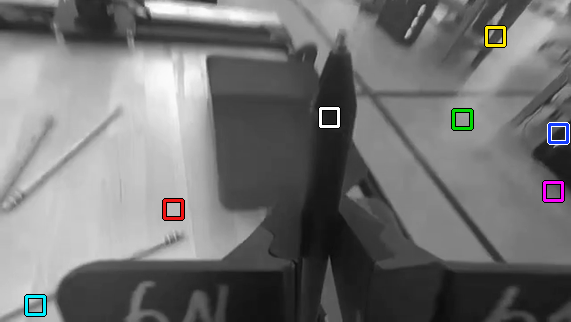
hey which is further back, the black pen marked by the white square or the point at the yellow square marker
Of the two, the black pen marked by the white square and the point at the yellow square marker, the farther is the point at the yellow square marker.
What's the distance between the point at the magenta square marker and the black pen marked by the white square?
In the real scene, the point at the magenta square marker and the black pen marked by the white square are separated by 269 cm, point to point.
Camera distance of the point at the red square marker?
The z-distance from the camera to the point at the red square marker is 34 cm.
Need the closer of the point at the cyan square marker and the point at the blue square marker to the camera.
Comparing the point at the cyan square marker and the point at the blue square marker, the smaller distance from the camera belongs to the point at the cyan square marker.
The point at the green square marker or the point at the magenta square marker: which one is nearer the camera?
Between the point at the magenta square marker and the point at the green square marker, the nearer to the camera turns out to be the point at the magenta square marker.
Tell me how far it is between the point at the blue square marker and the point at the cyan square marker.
Going straight from the point at the blue square marker to the point at the cyan square marker covers 295 cm.
